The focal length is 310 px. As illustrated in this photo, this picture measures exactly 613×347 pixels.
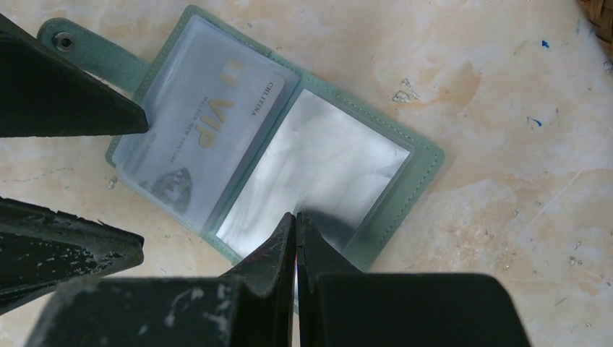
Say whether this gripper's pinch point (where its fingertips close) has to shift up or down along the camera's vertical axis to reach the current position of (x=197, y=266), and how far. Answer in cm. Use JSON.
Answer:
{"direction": "down", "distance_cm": 3.0}

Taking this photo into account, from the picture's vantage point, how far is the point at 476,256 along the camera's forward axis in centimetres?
14.0

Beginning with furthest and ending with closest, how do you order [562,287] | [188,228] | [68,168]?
[68,168] → [188,228] → [562,287]

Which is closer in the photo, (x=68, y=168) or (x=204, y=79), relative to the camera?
(x=204, y=79)

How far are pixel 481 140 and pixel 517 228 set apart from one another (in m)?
0.042

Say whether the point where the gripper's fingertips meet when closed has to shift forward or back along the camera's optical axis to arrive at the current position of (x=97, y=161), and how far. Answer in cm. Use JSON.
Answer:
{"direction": "forward", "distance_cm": 4.1}

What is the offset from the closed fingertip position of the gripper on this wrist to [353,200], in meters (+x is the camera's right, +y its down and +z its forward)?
(0.027, -0.008, 0.002)

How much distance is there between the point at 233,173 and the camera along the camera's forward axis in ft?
0.510

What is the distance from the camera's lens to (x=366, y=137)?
15.0cm

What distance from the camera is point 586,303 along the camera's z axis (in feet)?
0.427

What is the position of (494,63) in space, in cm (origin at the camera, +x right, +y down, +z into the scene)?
(8.5, -5.1, 14.0)

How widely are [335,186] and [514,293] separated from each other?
0.092 m

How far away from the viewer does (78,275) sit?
9.5 cm

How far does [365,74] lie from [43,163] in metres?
0.209

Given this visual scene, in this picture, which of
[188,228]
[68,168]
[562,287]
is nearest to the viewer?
[562,287]

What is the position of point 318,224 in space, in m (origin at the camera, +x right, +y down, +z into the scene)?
(0.006, 0.024, 0.154)

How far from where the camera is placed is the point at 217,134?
0.513 feet

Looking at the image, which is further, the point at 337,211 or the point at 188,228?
the point at 188,228

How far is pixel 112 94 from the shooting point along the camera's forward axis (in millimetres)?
145

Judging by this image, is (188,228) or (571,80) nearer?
(571,80)

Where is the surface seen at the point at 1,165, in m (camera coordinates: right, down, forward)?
(-0.206, -0.007, 0.208)

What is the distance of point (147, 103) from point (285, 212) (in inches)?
3.85

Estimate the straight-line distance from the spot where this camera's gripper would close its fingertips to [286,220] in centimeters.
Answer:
1.8

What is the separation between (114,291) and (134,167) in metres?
0.153

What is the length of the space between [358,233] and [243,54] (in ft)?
0.343

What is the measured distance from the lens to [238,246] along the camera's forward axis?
164 millimetres

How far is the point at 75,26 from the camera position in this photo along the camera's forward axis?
0.502 feet
